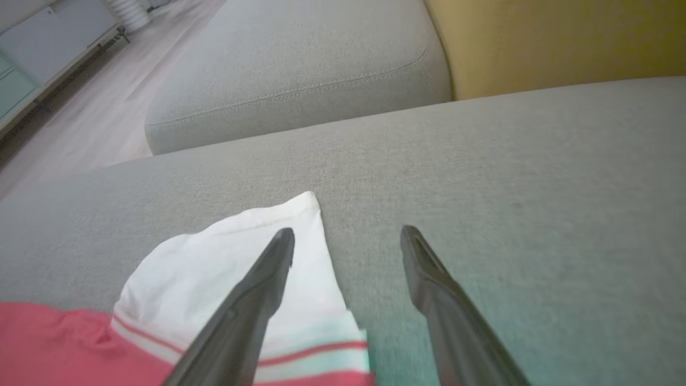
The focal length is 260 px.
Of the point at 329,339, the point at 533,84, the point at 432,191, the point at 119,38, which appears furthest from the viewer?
the point at 119,38

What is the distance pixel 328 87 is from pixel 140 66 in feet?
7.136

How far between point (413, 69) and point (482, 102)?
18.2 centimetres

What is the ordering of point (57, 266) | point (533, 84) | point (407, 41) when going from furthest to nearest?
point (407, 41)
point (533, 84)
point (57, 266)

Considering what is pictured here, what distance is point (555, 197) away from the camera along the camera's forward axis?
0.158 meters

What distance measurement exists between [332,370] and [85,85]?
287.4cm

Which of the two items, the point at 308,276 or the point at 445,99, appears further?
the point at 445,99

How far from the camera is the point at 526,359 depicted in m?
0.116

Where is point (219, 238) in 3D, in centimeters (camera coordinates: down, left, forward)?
(1.7, 8.7, 18.4)

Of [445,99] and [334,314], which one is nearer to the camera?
[334,314]

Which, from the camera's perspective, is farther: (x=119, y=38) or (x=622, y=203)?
(x=119, y=38)

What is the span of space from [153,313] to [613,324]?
237 mm

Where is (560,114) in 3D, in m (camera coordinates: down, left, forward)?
(-0.080, -0.173, 0.204)

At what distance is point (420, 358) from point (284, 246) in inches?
3.40

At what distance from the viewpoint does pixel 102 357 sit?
0.160 meters

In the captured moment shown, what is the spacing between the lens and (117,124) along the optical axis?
1337mm

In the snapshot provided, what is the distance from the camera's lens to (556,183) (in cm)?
16.4

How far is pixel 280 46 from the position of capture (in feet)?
1.434

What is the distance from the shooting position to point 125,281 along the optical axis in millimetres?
198

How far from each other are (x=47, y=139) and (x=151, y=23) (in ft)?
5.868

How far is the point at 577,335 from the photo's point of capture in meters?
0.117

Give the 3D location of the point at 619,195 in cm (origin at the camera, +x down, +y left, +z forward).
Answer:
(-1.1, -16.4, 15.0)

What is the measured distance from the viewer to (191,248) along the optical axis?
0.586ft
